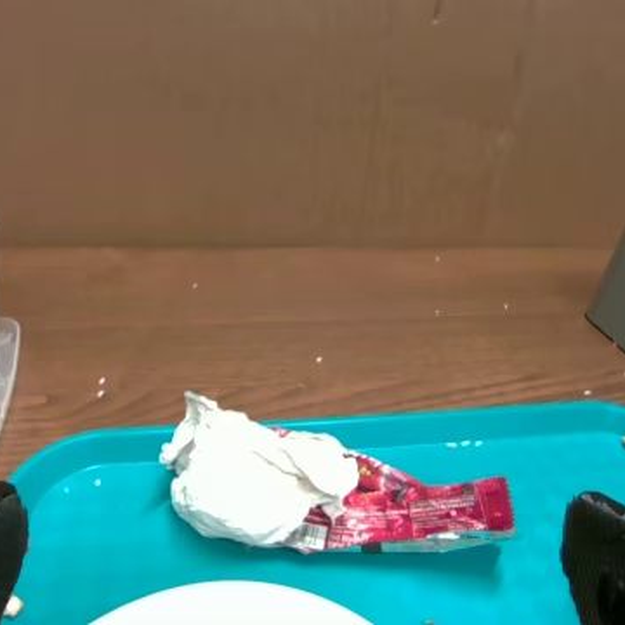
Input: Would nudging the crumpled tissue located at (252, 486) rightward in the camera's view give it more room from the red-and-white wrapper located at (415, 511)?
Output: no
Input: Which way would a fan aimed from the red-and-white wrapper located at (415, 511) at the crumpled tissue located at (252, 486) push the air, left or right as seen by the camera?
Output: left
